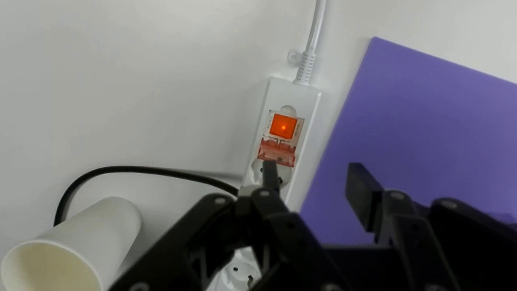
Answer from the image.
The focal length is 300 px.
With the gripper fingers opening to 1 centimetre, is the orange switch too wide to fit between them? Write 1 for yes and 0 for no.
1

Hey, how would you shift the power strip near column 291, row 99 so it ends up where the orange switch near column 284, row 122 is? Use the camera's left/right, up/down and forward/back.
left: 0.6 centimetres, down: 2.0 centimetres, forward: 0.8 centimetres

